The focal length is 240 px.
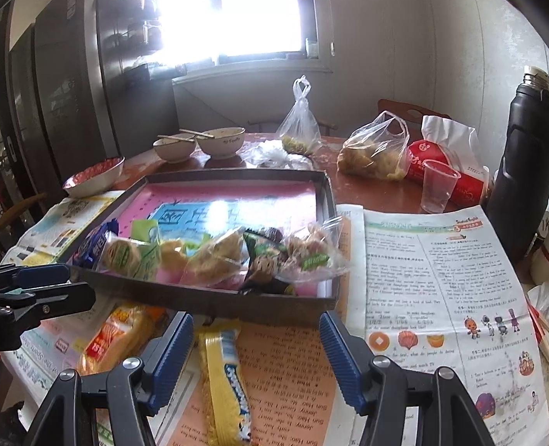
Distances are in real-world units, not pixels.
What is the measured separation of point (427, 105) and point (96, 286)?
1.587 meters

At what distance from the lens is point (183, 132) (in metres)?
0.582

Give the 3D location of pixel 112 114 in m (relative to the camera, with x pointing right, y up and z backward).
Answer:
(-0.671, 0.492, -0.763)

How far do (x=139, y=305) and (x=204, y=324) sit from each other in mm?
58

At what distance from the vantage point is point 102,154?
78.0 cm

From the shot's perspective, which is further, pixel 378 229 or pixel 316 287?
pixel 378 229

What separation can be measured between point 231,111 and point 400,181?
44.84 inches

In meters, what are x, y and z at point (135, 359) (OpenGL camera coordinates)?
(-0.051, -0.049, -0.065)

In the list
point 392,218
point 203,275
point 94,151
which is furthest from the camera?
point 94,151

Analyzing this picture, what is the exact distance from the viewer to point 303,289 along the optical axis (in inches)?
7.18

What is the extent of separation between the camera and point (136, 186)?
1.136 feet

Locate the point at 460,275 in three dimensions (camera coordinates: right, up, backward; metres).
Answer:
(0.219, -0.052, -0.210)

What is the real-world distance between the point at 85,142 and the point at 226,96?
802 mm

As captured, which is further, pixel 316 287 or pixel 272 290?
pixel 316 287

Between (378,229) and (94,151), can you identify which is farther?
(94,151)

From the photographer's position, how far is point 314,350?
15.8 centimetres

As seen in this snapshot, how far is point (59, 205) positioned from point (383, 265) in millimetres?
673

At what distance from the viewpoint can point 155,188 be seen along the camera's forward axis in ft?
1.207

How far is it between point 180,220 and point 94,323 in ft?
0.557

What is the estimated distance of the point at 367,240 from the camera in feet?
0.874

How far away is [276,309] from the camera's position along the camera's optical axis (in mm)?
161

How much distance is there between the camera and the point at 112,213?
29.1 cm

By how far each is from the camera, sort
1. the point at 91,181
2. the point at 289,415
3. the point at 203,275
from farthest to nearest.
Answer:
the point at 91,181 → the point at 203,275 → the point at 289,415
